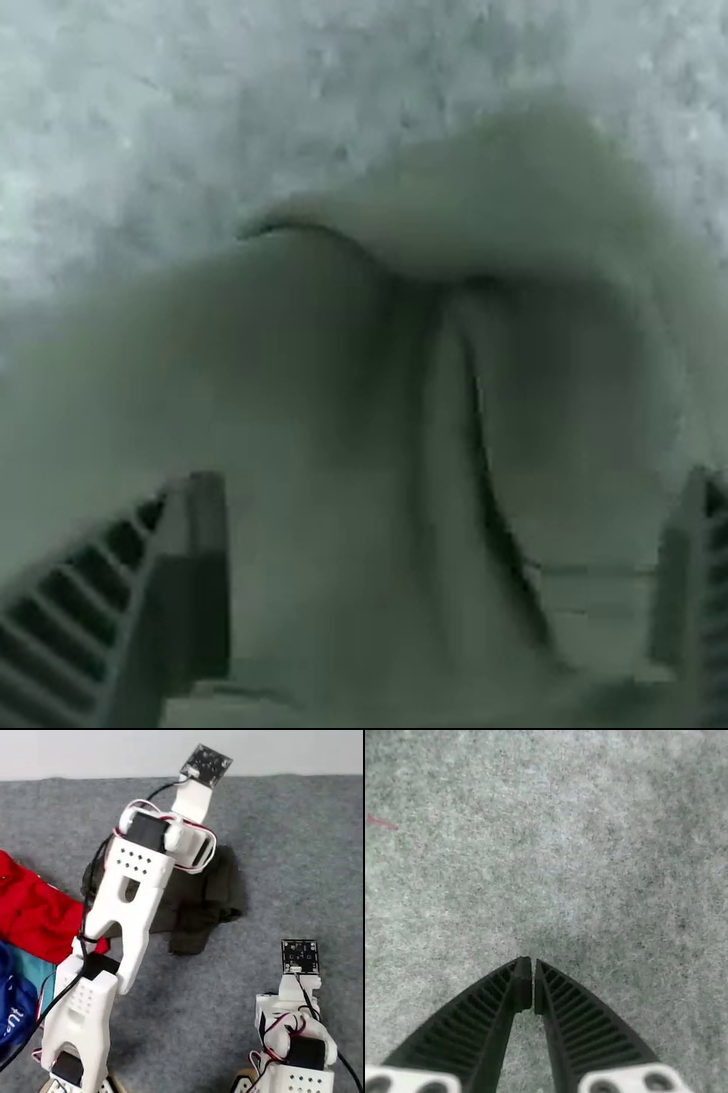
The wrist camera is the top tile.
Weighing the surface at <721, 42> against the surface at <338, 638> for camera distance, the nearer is the surface at <338, 638>.
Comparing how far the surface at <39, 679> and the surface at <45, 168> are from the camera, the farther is the surface at <45, 168>.
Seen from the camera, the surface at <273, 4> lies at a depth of 26.9 cm.
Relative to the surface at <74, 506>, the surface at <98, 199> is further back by 3.6 cm.
